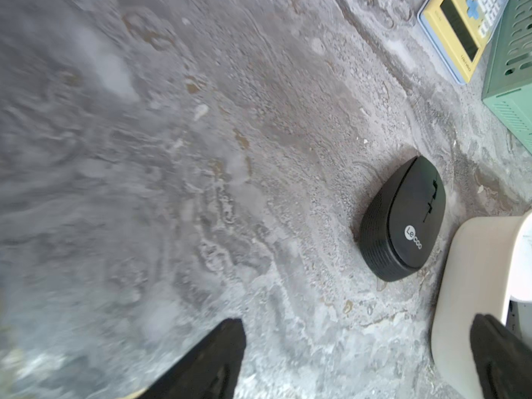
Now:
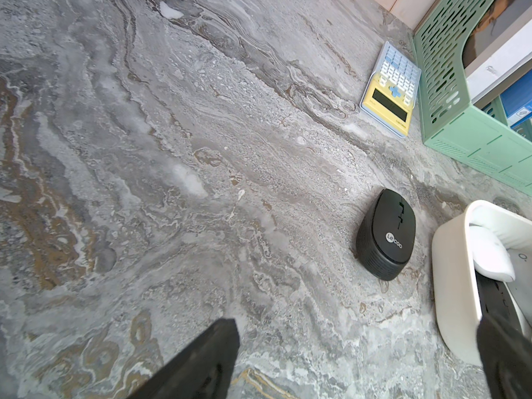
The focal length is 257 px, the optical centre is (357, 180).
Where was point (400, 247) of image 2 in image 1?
[419, 248]
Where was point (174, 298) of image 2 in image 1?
[53, 265]
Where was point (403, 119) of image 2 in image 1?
[470, 56]
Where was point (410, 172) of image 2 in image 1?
[454, 137]
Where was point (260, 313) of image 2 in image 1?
[202, 301]
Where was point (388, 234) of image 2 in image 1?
[409, 228]
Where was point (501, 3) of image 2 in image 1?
out of view
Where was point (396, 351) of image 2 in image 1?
[374, 362]
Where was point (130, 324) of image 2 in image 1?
out of view
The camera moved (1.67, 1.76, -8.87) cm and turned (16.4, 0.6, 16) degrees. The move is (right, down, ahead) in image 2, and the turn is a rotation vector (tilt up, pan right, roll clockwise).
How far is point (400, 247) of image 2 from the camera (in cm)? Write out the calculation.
In image 1: (419, 248)
Lens distortion: small
With the camera's turn undone = (419, 248) rotated by (-16.4, -0.6, -16) degrees = (452, 311)
Parallax in y = 311 − 247 = 64 px
Pixels from centre = 311 − 180 = 131 px
Depth = (focal length × move down − pixels from centre × move ahead) / parallax = (257 × 1.76 − 131 × (-8.87)) / 64 = (452.32 − (-1161.97)) / 64 = 1614.29 / 64 = 25.2 cm
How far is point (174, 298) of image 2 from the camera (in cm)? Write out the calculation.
In image 1: (53, 265)
Lens distortion: small, but non-square pixels can throw off triangulation
Depth by eye ≈ 17.4 cm
